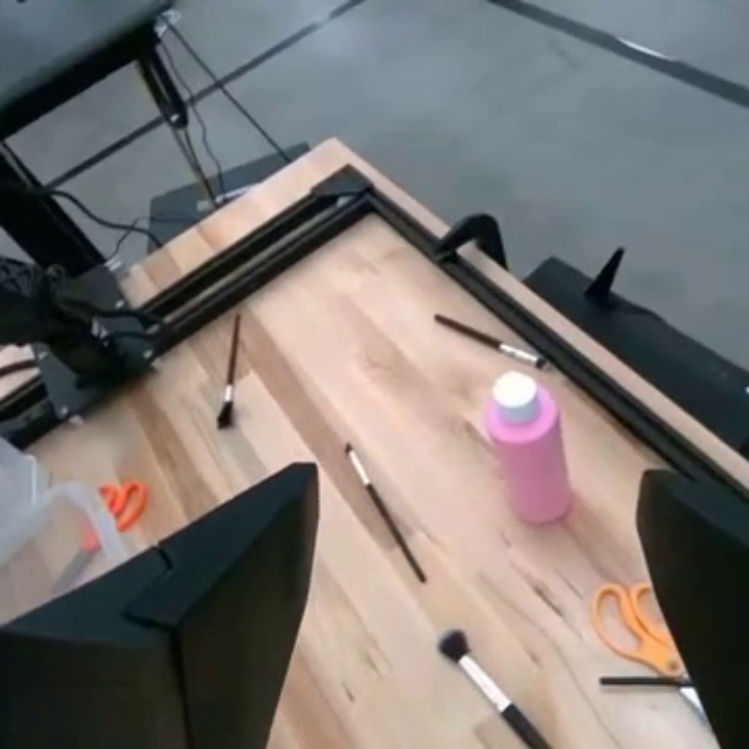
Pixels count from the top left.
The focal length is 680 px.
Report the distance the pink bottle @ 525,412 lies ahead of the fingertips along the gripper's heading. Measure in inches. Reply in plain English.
The pink bottle @ 525,412 lies ahead of the gripper tips, along the gripper axis, by 11.9 in.
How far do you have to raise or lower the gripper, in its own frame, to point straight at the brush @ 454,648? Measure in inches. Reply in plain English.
In the tool frame, the vertical correction needed to align with the brush @ 454,648 is 12.2 in down.
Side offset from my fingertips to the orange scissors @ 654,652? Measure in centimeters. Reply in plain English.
Centering the tool tip on the orange scissors @ 654,652 calls for a sideways translation of 15.6 cm to the right.
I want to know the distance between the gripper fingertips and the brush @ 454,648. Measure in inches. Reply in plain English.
From the fingertips, the distance to the brush @ 454,648 comes to 17.1 in.
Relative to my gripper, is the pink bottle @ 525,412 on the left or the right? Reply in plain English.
Aligning the TCP with the pink bottle @ 525,412 requires a shift to the right.
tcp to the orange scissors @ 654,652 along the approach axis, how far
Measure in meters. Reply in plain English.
Only counting the approach direction, the orange scissors @ 654,652 is forward of the fingertip plane by 0.278 m.
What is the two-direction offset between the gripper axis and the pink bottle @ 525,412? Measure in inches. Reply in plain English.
Aligning the claw with the pink bottle @ 525,412 in the end effector's frame takes 2.3 in to the right and 4.7 in down.
